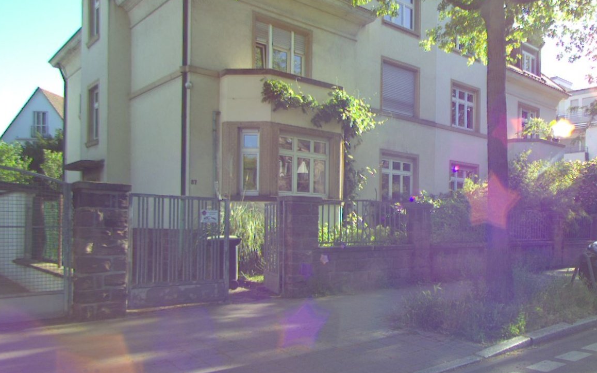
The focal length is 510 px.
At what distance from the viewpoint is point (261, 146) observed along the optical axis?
44.7 ft

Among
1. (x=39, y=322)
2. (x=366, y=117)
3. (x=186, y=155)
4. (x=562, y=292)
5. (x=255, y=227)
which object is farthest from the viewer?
(x=366, y=117)

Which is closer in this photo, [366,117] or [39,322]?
[39,322]

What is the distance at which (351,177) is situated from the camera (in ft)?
54.8

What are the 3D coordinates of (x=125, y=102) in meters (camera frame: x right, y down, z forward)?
(-5.39, -2.52, 17.15)

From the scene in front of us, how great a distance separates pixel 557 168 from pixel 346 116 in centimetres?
1119

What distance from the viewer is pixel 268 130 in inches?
537

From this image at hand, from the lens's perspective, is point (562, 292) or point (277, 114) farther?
point (277, 114)

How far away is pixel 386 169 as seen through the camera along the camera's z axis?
18180 millimetres

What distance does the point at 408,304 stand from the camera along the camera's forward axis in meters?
7.51

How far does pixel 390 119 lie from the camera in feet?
59.4

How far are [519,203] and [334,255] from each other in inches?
278

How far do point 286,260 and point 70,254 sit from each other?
3.58m

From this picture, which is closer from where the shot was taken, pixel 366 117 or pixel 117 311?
pixel 117 311

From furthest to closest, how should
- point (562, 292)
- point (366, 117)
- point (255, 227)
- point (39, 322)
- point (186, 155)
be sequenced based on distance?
point (366, 117)
point (186, 155)
point (255, 227)
point (562, 292)
point (39, 322)

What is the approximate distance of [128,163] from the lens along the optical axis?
17066 millimetres

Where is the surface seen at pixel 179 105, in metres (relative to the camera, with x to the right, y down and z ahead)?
(-3.10, -2.03, 14.23)

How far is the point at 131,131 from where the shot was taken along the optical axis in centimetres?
1706

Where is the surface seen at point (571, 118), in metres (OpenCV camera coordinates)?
(22.26, -5.38, 39.86)

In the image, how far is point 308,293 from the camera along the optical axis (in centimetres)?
925

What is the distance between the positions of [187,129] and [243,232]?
123 inches

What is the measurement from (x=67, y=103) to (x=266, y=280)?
16829 millimetres

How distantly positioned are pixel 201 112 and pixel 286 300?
681cm
